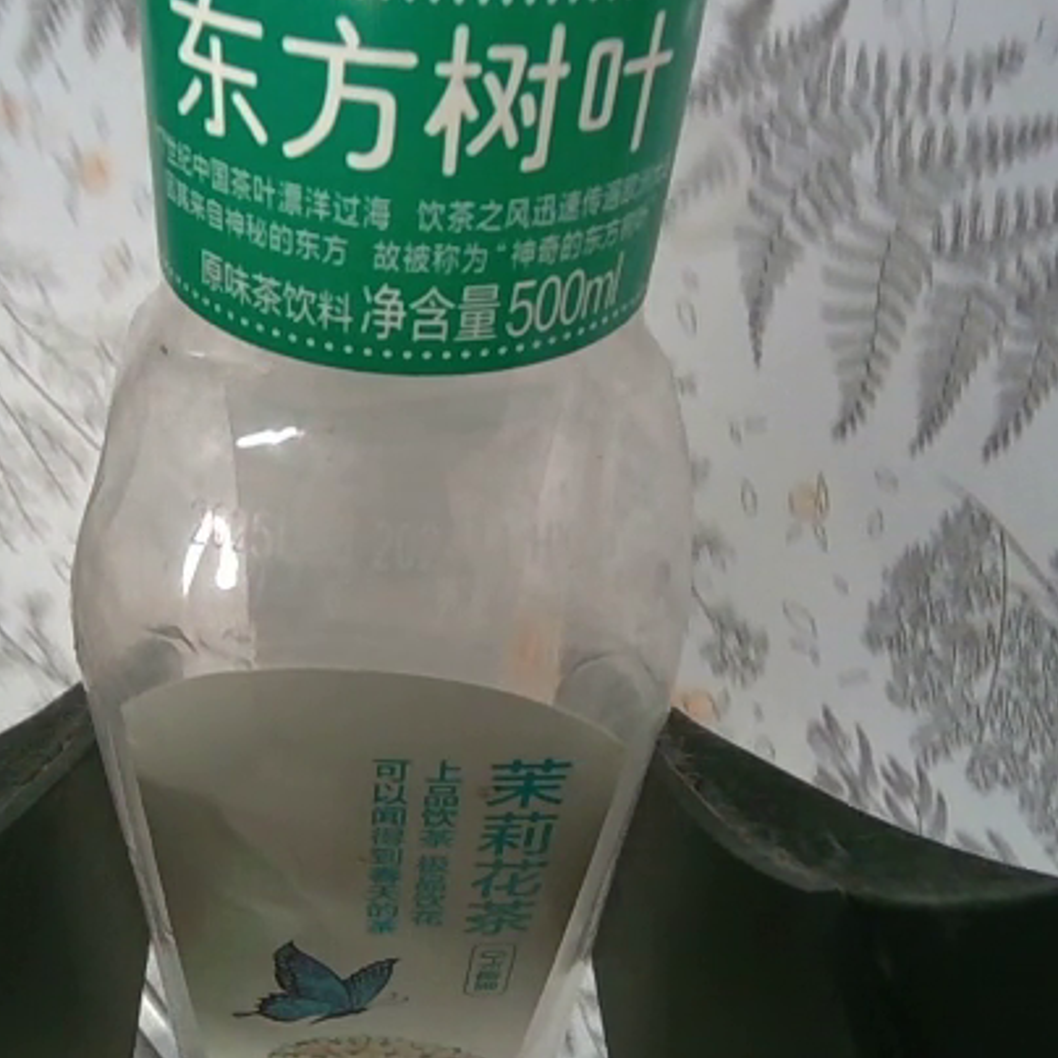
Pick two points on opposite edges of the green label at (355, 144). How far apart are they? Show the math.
Actual size ≈ 3.6 cm
Opposite edges: (153, 133), (668, 162)
Size in pixels = √((668 − 153)² + (162 − 133)²) = 516 px
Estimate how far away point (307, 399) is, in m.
0.074
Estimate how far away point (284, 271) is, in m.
0.069
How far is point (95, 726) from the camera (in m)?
0.103
